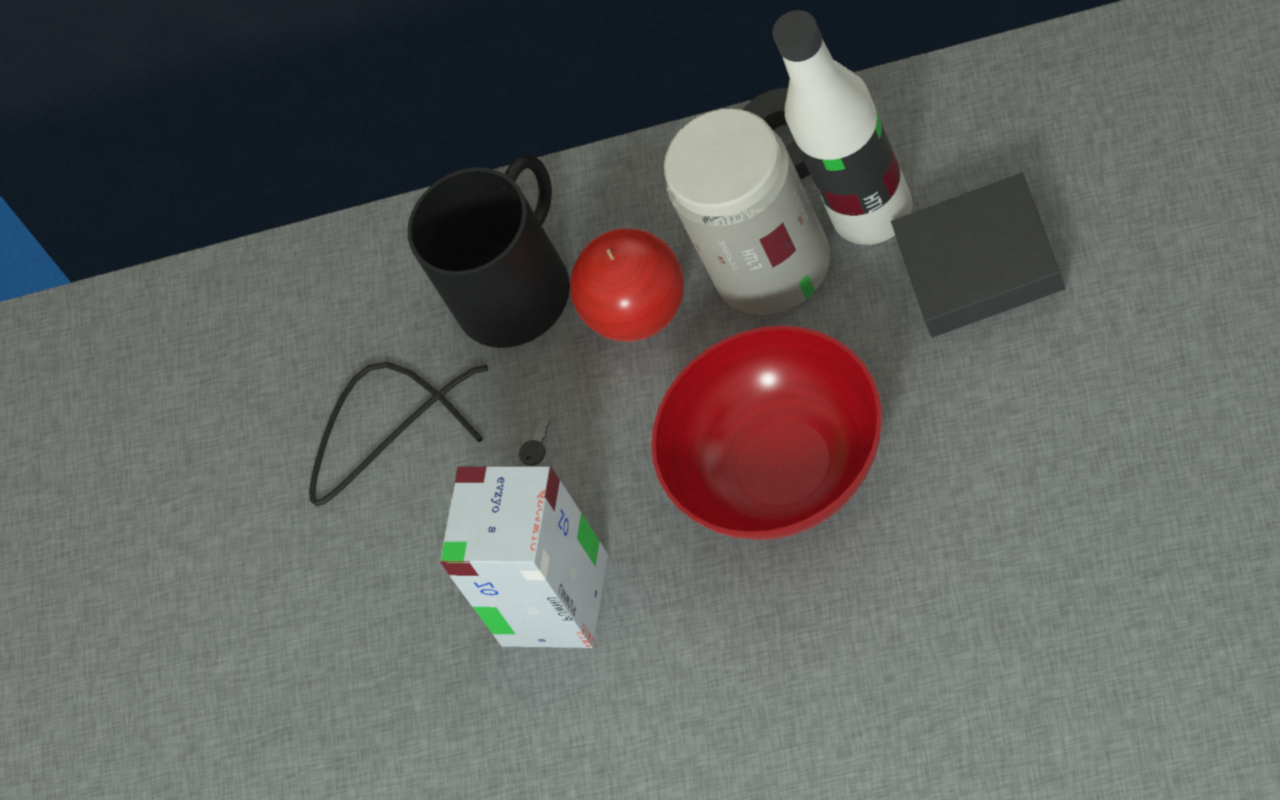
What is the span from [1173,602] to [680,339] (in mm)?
423

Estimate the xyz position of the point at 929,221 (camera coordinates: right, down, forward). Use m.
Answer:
(0.205, -0.126, 2.550)

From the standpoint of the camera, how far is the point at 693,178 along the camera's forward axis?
2.471 m

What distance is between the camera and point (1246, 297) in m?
2.478

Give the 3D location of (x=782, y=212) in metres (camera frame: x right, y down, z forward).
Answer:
(0.098, -0.129, 2.485)

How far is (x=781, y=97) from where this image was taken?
2644 mm

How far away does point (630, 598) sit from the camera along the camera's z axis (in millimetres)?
2500

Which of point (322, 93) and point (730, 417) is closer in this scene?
point (730, 417)

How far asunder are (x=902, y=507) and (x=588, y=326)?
0.271 metres

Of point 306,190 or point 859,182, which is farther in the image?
point 306,190

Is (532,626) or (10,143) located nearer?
(532,626)

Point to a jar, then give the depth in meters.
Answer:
(746, 211), 2.466 meters

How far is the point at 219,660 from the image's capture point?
2569mm

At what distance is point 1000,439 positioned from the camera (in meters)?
2.478

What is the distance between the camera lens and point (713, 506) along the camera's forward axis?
249.6 centimetres

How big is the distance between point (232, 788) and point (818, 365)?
504mm

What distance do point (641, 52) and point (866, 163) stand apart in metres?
0.612

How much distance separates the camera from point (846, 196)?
252.9 centimetres
